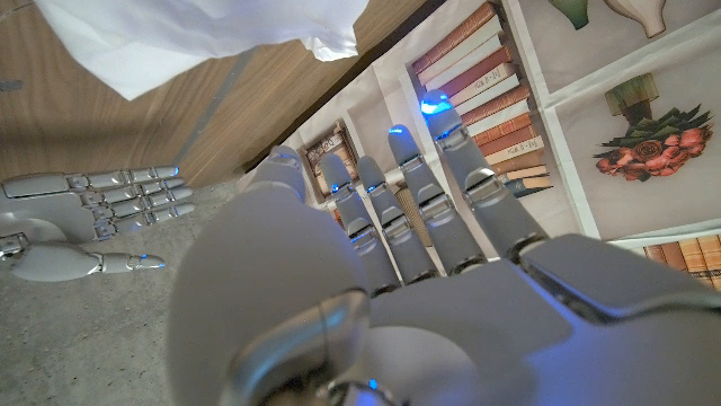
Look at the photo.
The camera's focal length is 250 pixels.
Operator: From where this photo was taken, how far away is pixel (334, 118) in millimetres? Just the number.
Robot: 547
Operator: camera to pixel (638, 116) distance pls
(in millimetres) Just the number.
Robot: 299
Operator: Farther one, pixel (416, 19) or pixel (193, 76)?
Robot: pixel (416, 19)
